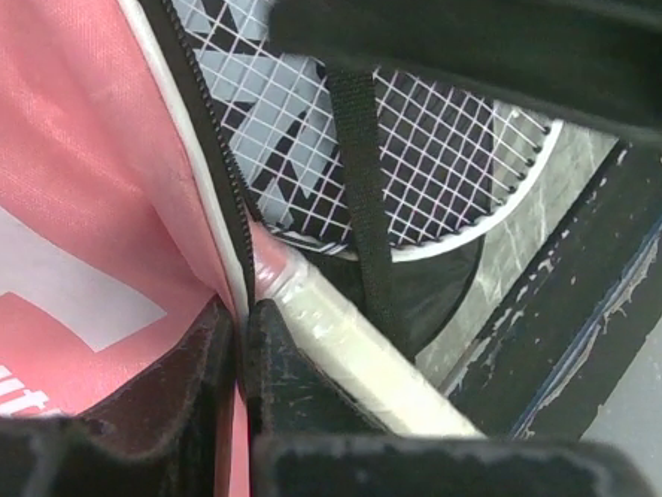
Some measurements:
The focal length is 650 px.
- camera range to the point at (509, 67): 12.4 cm.
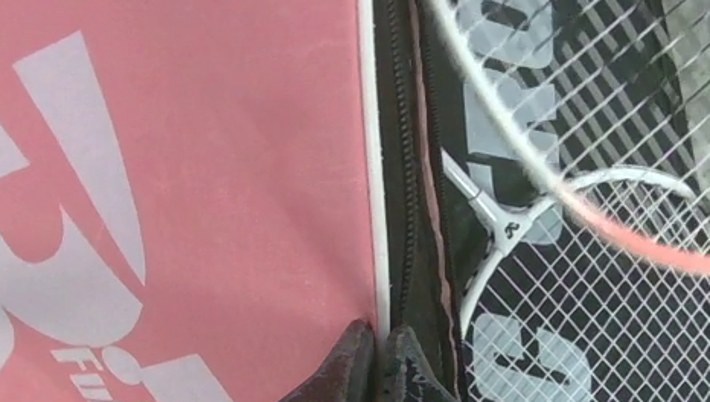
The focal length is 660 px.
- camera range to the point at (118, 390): 19.4 cm.
